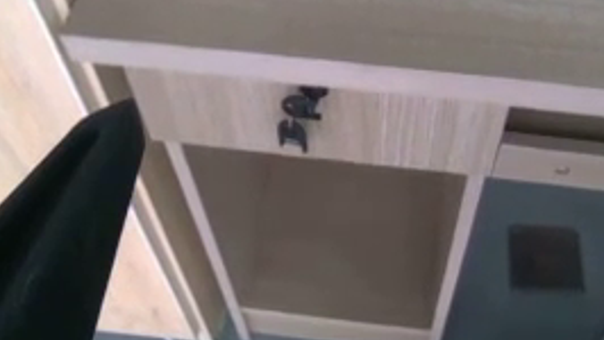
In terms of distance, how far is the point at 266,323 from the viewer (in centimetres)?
102.0

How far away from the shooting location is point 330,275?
3.263 ft

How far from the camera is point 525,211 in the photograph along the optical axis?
1167 millimetres

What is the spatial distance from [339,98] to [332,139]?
5.6 cm

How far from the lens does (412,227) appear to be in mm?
1029

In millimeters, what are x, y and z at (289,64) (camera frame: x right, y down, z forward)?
(-8, -67, 486)

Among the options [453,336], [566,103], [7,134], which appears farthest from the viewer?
[453,336]

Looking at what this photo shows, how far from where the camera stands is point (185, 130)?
596mm

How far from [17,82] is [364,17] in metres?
0.258

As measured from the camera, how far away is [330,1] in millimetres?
506

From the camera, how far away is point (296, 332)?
3.398ft

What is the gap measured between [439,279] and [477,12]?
443 mm

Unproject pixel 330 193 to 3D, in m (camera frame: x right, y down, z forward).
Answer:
(0.039, 0.035, 1.060)

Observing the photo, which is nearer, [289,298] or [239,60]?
[239,60]

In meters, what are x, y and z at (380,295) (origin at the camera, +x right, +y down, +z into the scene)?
(0.100, 0.164, 0.976)

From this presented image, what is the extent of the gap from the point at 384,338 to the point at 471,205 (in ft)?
1.298

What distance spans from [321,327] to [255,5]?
593 millimetres

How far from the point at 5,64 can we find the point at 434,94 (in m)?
0.301

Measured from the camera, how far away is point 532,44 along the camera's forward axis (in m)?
0.480

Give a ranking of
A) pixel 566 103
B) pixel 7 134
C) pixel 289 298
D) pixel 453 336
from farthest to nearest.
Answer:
1. pixel 453 336
2. pixel 289 298
3. pixel 7 134
4. pixel 566 103

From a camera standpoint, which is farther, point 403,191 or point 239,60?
point 403,191

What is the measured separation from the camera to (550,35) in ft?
1.589
